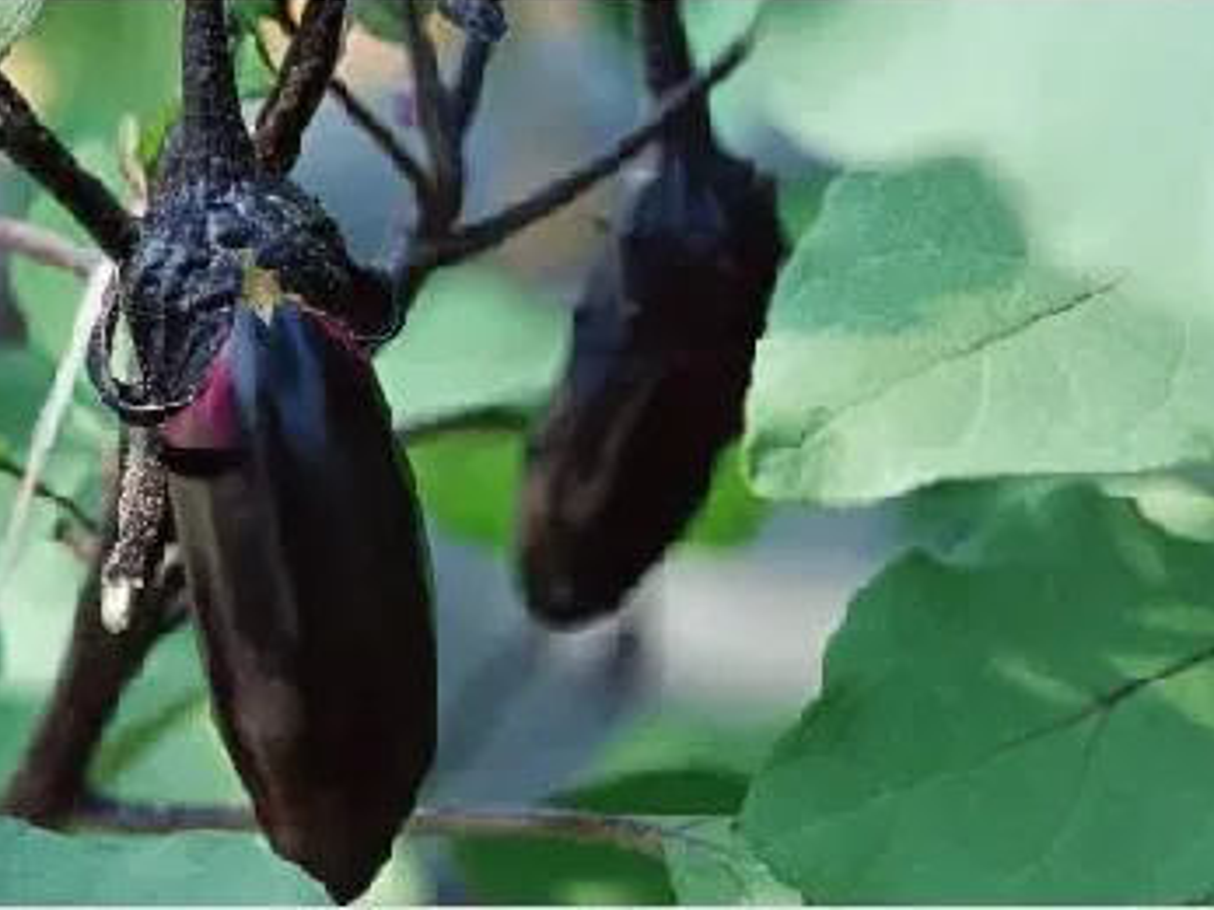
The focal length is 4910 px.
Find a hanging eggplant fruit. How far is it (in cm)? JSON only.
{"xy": [648, 358], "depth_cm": 115.3}
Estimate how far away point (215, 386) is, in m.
0.921
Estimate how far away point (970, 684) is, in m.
1.054
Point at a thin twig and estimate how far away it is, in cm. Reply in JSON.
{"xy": [421, 820], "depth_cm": 112.4}
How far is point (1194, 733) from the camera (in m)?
1.040
